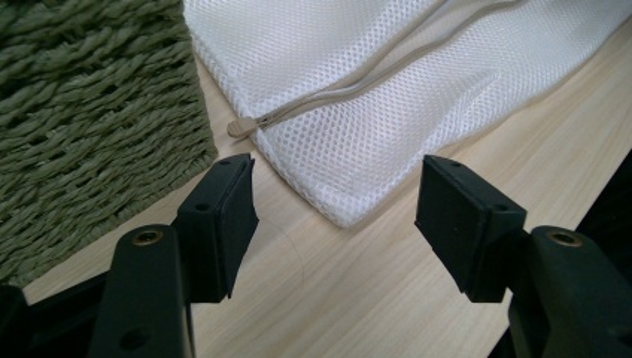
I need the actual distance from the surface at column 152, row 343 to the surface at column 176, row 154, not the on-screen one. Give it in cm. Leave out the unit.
12.2
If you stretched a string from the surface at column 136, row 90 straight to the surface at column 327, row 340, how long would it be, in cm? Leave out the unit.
13.0
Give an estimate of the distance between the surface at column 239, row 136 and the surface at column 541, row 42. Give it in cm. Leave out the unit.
23.9
